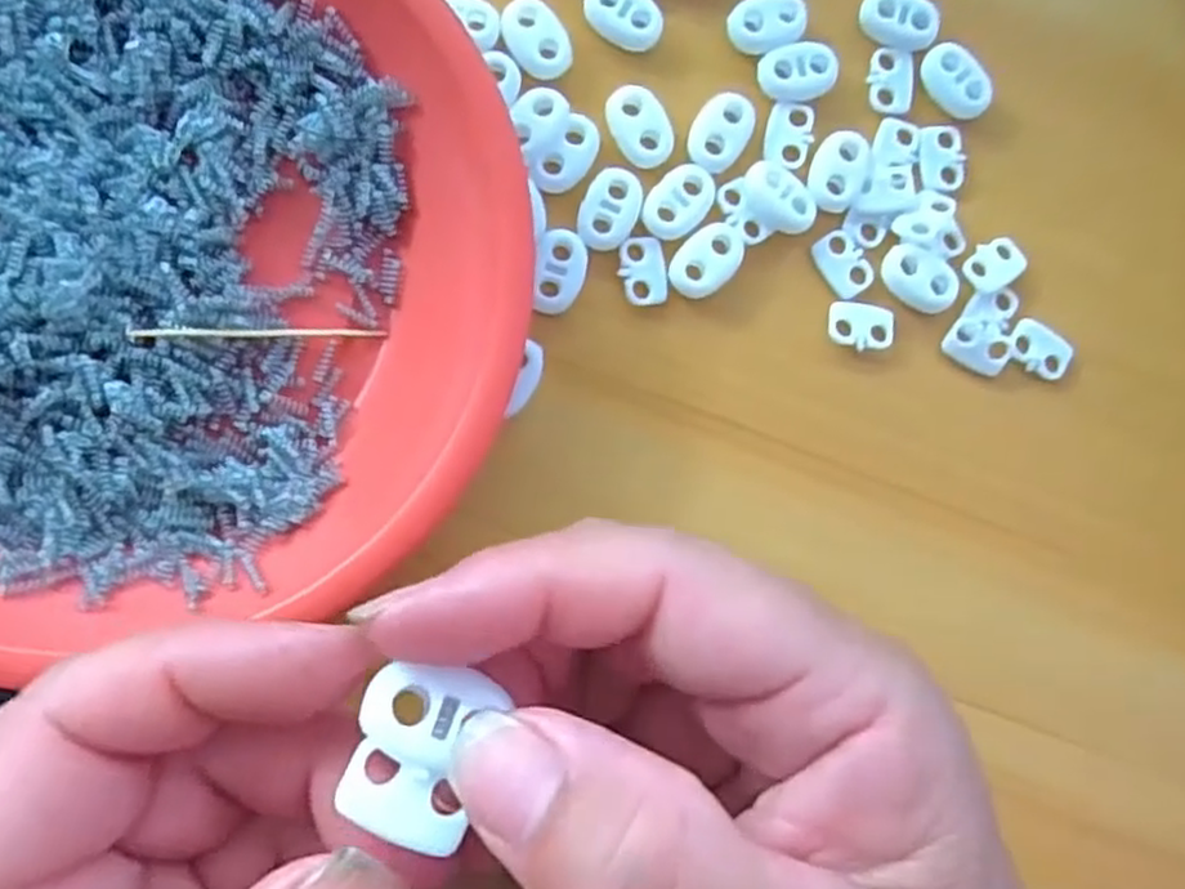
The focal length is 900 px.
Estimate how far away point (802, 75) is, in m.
0.25
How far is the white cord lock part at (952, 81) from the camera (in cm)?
25.5
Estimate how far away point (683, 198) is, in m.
0.24
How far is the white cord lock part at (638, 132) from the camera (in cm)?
24.2
